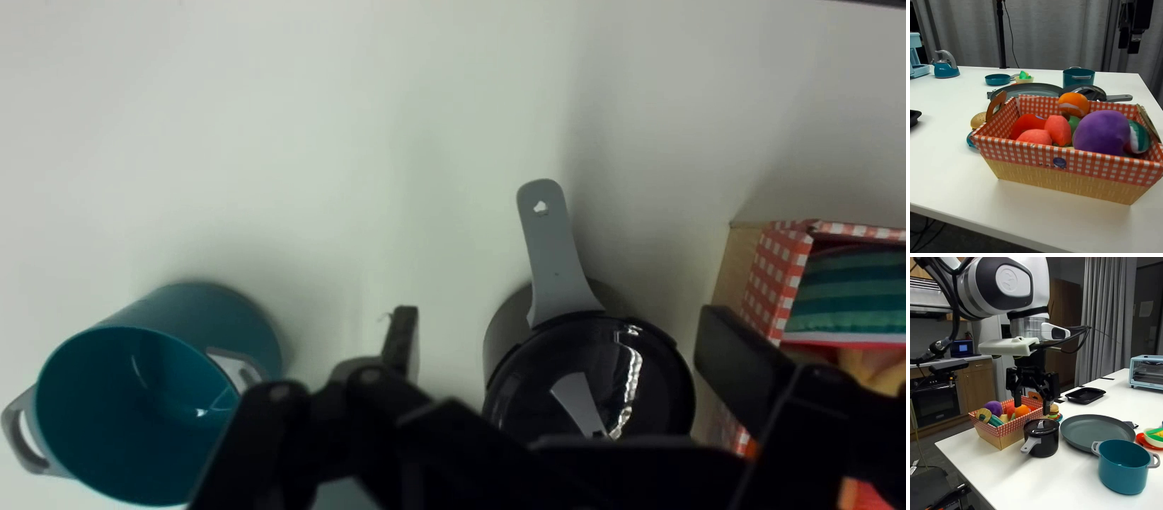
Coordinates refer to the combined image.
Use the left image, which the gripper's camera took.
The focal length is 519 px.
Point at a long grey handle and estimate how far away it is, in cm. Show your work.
Location: (556, 263)
Edges: (532, 181), (566, 314)
Size in the image = sqrt((566 - 532)**2 + (314 - 181)**2) = 137 px
Actual size ~ 7.5 cm
Depth = focal length * actual size / size in the image = 519 * 7.5 / 137 = 28.4 cm
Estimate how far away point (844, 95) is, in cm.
31.2
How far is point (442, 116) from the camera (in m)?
0.314
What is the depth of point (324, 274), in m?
0.345
